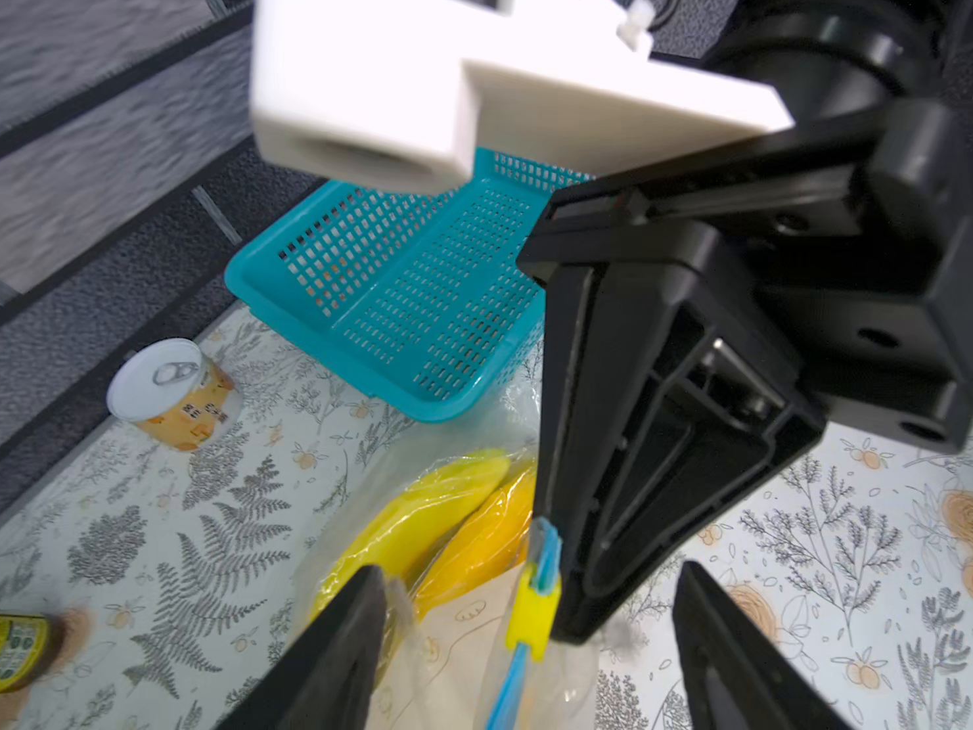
the basket located at (403, 296) offset from the gripper tips along pointing direction	377 mm
the basket located at (403, 296) left/right of gripper	left
